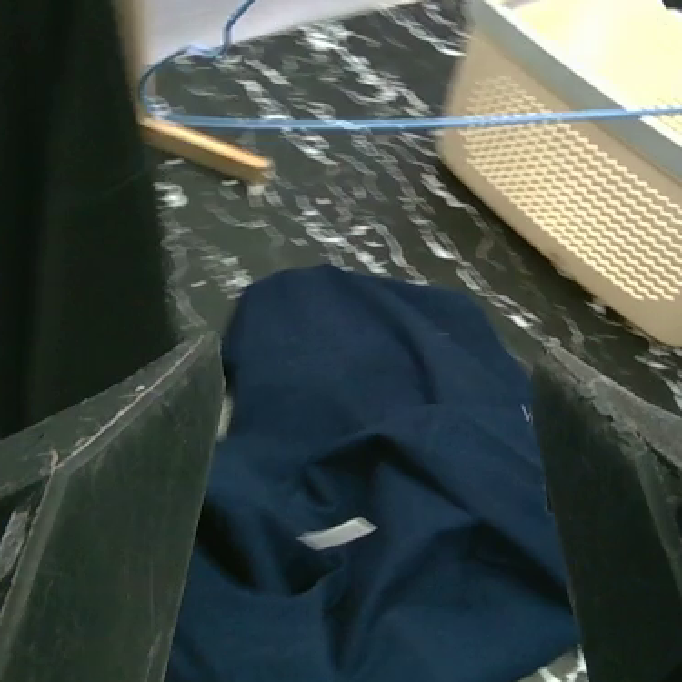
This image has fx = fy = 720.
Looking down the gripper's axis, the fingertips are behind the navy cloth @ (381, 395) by 18.9cm.
